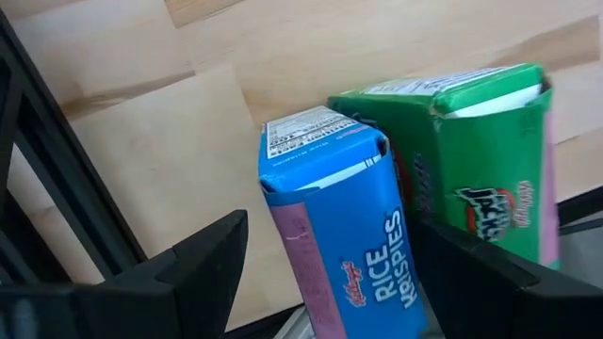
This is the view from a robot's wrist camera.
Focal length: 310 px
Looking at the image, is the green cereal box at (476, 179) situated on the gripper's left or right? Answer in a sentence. The side of the gripper that the green cereal box at (476, 179) is on is the right.
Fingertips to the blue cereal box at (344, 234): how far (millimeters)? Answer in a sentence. The separation between the fingertips and the blue cereal box at (344, 234) measures 23 millimeters.
